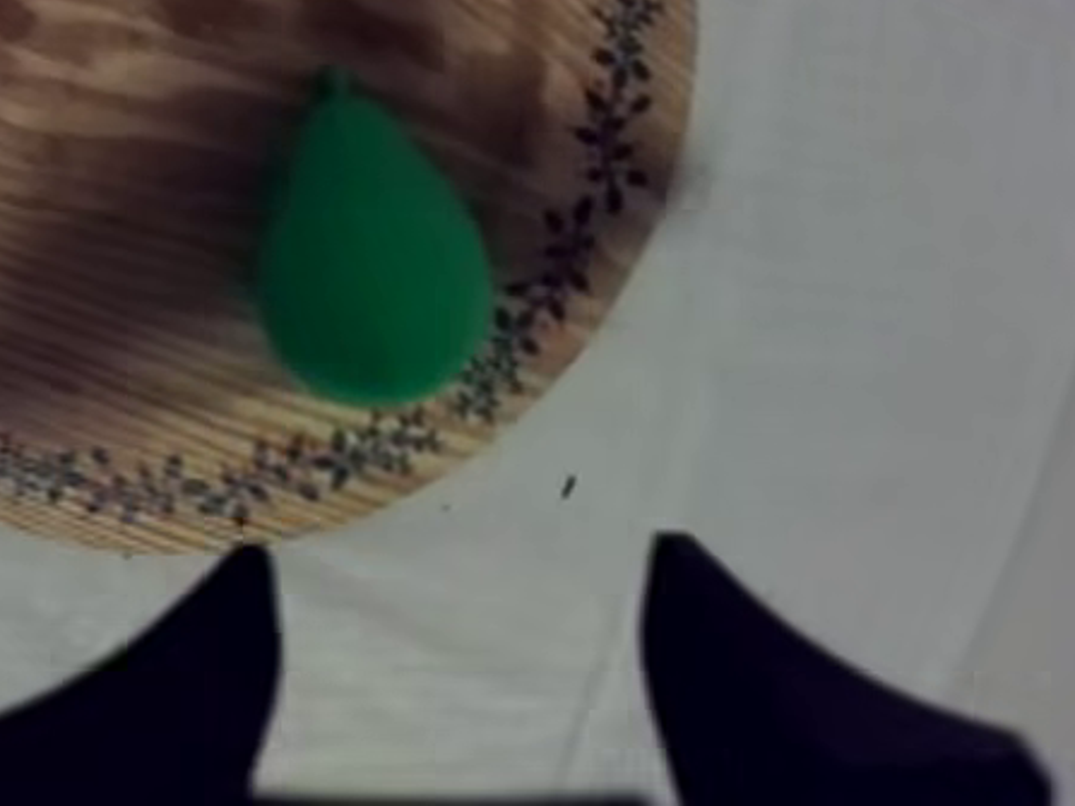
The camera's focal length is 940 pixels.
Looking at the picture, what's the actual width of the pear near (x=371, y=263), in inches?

around 2.3 in

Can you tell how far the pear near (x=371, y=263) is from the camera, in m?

around 0.216 m

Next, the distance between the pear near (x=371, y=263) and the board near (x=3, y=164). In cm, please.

around 11.4 cm

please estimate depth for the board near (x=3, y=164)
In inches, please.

around 9.1 in

